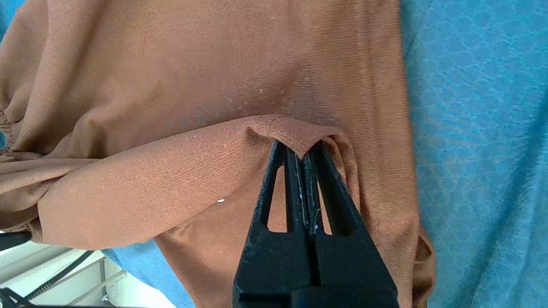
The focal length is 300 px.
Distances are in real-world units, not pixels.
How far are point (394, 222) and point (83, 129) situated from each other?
247 millimetres

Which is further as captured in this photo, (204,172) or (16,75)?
(16,75)

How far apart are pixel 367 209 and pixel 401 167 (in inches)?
1.06

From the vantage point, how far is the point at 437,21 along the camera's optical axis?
13.9 centimetres

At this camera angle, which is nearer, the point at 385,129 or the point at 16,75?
the point at 385,129

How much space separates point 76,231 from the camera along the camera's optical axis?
9.18 inches

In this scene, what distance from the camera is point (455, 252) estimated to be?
0.161 metres

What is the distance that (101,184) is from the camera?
0.200 meters

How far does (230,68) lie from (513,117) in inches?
5.70

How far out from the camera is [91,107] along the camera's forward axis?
24.6 centimetres

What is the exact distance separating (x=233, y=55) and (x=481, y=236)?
0.165m

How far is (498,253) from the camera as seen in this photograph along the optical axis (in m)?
0.148

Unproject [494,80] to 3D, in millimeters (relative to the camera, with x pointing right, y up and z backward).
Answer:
(99, 33, -134)

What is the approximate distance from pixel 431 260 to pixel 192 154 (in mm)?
142

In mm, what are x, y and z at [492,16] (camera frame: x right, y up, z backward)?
(94, 59, -128)

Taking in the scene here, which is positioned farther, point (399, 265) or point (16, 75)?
point (16, 75)

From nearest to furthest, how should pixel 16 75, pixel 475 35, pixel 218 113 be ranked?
pixel 475 35
pixel 218 113
pixel 16 75

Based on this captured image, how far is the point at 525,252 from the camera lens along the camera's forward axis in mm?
140

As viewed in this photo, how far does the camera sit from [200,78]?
19.2 cm

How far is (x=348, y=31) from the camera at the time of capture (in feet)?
0.463

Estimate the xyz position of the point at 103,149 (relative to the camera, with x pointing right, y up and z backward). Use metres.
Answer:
(-0.147, 0.004, -0.256)

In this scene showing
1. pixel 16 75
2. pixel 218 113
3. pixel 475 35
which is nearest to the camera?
pixel 475 35

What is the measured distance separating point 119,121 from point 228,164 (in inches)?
5.03
